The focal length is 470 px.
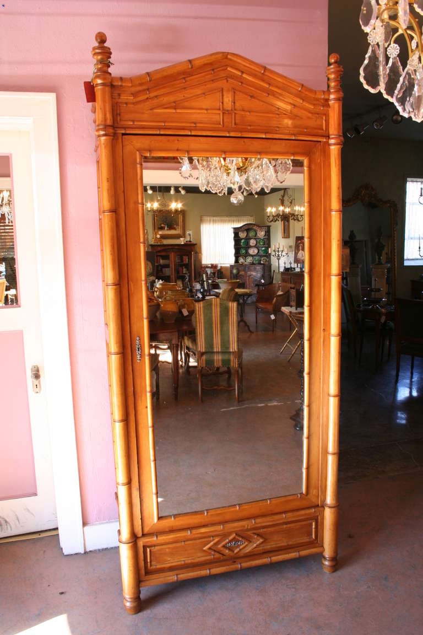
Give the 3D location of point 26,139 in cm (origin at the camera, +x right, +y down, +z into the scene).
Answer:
(-95, -91, 238)

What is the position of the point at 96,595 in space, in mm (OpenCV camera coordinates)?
(-547, 1320, 2219)

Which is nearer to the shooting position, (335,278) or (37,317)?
(335,278)

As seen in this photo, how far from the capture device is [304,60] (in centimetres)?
249

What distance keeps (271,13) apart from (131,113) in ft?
3.71

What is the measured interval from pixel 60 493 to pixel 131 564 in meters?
0.64

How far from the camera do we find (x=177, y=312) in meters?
2.24

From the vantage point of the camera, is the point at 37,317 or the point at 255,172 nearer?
the point at 255,172

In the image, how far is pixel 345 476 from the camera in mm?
3260

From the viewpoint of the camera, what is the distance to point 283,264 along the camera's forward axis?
2346 millimetres

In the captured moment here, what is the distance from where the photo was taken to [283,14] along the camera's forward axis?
2439 millimetres

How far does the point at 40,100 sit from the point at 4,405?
62.8 inches

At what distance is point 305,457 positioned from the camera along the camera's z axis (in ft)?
7.47

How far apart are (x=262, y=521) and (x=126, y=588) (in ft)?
2.24

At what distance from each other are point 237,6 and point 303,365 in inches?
72.8

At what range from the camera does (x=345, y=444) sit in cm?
379

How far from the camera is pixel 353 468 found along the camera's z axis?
3359 mm

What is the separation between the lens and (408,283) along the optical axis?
29.8 feet

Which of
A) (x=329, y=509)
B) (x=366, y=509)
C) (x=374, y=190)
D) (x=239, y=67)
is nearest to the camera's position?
(x=239, y=67)

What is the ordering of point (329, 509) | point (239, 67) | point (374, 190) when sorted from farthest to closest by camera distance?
point (374, 190) → point (329, 509) → point (239, 67)

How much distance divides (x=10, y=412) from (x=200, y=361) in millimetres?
1128

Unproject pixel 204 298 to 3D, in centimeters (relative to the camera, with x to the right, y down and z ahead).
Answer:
(-3, -9, 232)

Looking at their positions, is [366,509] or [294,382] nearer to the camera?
[294,382]
